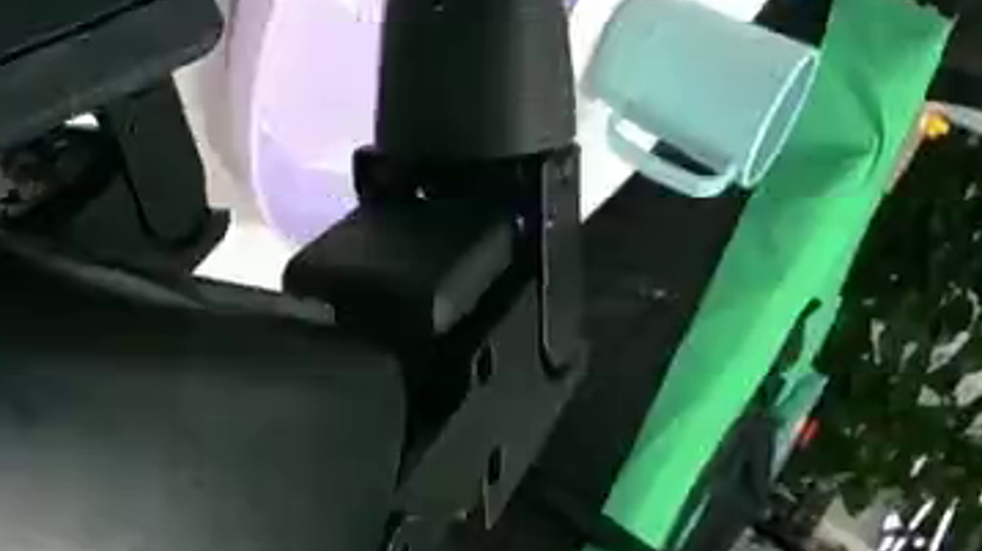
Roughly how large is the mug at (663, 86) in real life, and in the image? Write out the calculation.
Physical span: about 11.1 cm
Opposite edges: (594, 59), (787, 136)
Apparent span = sqrt((787 - 594)^2 + (136 - 59)^2) = 208 px
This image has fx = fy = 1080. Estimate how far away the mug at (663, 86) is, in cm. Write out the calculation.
Depth = focal length * physical span / apparent span = 1080 * 11.1 / 208 = 57.6 cm
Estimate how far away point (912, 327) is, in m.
4.129
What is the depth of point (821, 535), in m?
4.653
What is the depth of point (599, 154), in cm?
64.3
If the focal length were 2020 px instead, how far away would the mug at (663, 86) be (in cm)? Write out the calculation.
Depth = focal length * physical span / apparent span = 2020 * 11.1 / 208 = 107.8 cm
